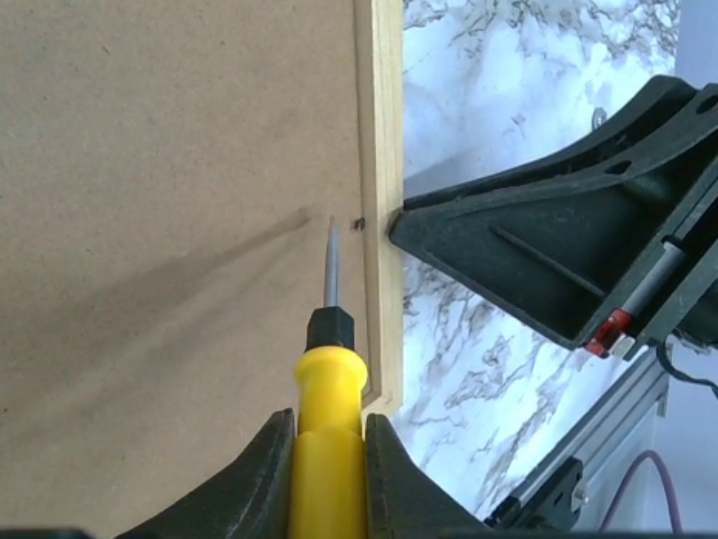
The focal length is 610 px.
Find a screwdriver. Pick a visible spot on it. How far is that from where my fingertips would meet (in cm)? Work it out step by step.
Where the fingertips would meet: at (332, 427), depth: about 14.9 cm
Screwdriver: at (339, 519), depth: about 8.4 cm
Ahead = object depth - fingertip depth = 8.4 - 14.9 = -6.5 cm
Right of the fingertips: about 0.4 cm
Down from the fingertips: about 0.5 cm
Total distance = sqrt(ahead^2 + right^2 + down^2) = sqrt((-6.5)^2 + 0.4^2 + 0.5^2) = 6.5 cm
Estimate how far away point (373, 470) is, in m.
0.11
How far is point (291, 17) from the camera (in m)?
0.18
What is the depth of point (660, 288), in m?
0.22
